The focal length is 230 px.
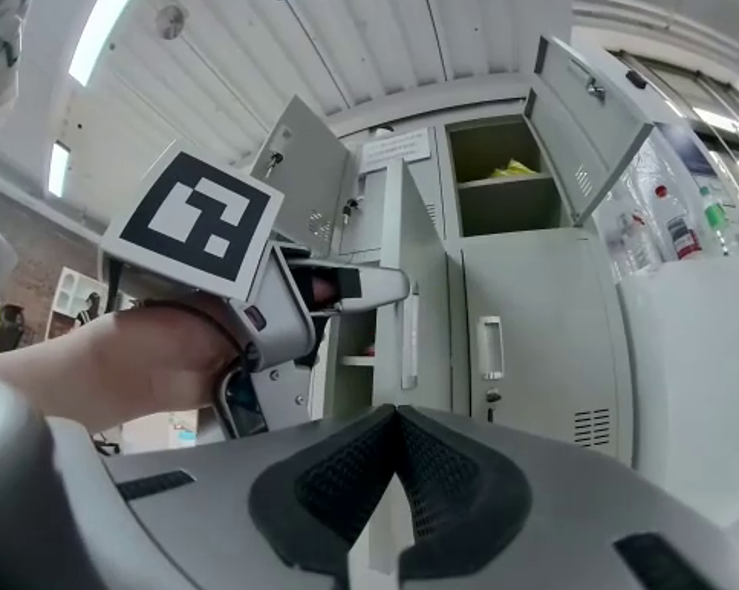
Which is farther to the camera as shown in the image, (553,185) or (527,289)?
(553,185)

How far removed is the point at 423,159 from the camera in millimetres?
570

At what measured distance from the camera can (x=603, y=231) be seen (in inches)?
14.65

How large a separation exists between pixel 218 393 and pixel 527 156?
36.84 inches

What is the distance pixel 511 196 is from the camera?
0.54 metres

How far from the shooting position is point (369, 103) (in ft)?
4.59

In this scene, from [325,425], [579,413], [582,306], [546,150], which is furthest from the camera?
[546,150]

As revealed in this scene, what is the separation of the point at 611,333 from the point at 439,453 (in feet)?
1.45

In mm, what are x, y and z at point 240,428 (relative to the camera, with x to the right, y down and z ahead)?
(-71, 71, 108)

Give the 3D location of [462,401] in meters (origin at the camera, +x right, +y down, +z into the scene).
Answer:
(0.157, 0.186, 0.357)

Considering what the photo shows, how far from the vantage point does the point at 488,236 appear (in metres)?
0.42

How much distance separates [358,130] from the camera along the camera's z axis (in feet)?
4.82

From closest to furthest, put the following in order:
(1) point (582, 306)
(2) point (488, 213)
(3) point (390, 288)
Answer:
(3) point (390, 288) < (1) point (582, 306) < (2) point (488, 213)

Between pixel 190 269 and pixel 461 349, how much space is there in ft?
1.31

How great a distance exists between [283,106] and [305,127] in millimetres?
1410

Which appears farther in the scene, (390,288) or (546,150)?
(546,150)

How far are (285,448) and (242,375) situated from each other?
6.1cm

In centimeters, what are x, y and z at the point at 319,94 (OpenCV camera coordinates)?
(-40.8, -145.2, 135.9)

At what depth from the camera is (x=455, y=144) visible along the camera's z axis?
24.62 inches

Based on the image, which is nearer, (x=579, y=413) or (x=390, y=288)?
(x=390, y=288)

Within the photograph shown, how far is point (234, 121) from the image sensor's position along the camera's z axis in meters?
1.51

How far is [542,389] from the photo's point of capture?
11.96 inches

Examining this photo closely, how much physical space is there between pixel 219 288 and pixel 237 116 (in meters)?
2.23
